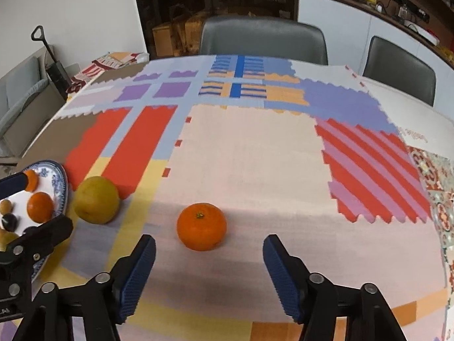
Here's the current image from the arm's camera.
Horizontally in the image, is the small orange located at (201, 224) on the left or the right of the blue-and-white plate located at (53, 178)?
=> right
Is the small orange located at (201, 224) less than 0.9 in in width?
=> no
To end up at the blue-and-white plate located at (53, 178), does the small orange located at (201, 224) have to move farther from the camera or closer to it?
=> farther
